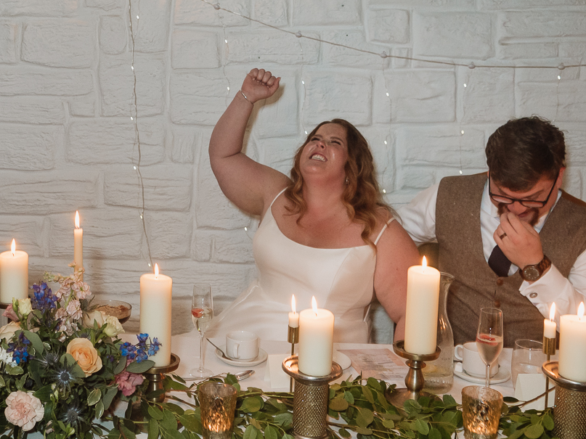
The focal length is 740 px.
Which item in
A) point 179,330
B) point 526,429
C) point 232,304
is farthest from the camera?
point 232,304

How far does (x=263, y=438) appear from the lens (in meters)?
1.43

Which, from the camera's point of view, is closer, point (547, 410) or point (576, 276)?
point (547, 410)

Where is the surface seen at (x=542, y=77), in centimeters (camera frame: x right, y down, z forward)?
(92, -54, 292)

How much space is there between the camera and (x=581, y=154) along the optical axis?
2992mm

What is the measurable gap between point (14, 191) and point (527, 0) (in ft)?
6.89

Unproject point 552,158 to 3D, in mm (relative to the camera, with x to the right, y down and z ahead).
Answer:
(754, -187, 2329)

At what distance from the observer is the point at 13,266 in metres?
1.55

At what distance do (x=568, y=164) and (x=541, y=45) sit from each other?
463mm

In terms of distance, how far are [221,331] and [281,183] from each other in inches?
23.2

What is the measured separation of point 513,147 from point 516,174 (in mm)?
80

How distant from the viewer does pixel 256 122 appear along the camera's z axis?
112 inches

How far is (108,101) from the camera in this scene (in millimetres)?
2791

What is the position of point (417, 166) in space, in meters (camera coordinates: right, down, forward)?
(0.46, -0.21, 2.93)

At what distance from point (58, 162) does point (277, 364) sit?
1440mm

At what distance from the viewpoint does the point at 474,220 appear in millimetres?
2546

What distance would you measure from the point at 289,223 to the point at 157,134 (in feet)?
2.22

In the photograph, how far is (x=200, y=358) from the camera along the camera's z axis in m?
1.88

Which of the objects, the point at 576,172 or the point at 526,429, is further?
the point at 576,172

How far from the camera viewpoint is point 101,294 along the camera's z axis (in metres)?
2.91

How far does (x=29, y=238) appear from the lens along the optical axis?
2.84m

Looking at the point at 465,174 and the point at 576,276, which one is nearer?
the point at 576,276

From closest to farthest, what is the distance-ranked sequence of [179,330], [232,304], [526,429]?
1. [526,429]
2. [179,330]
3. [232,304]
